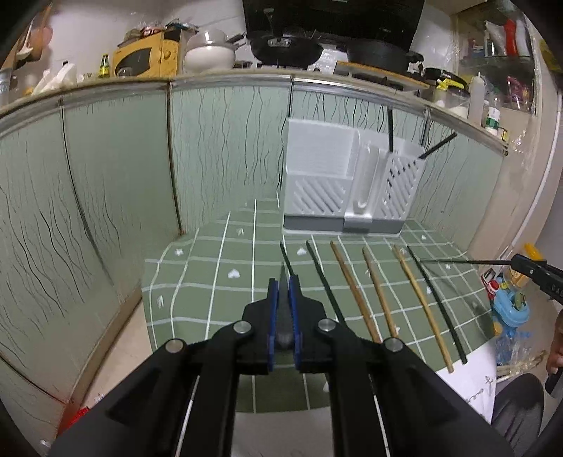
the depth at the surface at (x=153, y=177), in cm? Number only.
67.4

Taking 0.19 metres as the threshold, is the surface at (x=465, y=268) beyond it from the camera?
Yep.

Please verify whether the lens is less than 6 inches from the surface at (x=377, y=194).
Nope.

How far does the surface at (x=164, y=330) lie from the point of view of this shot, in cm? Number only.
21.1

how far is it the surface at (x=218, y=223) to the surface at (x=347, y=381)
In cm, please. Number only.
35.4

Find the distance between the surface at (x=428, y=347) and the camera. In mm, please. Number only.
194

